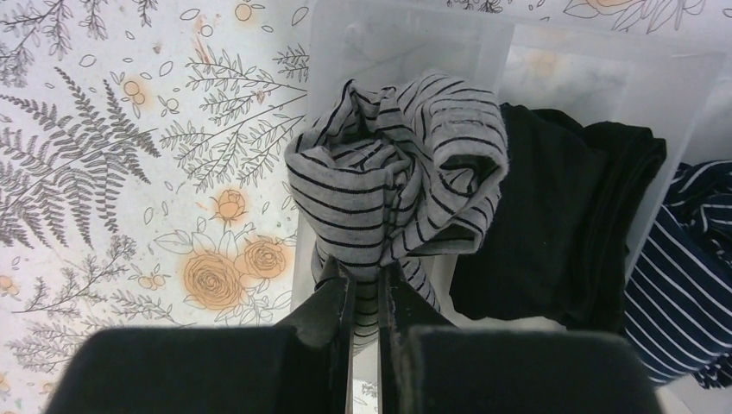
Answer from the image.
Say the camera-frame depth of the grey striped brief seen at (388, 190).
approx. 4.3 inches
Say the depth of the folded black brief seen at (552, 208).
approx. 6.0 inches
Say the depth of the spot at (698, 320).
approx. 5.6 inches
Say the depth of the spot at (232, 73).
approx. 7.9 inches
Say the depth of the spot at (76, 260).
approx. 9.7 inches
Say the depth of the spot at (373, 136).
approx. 4.8 inches
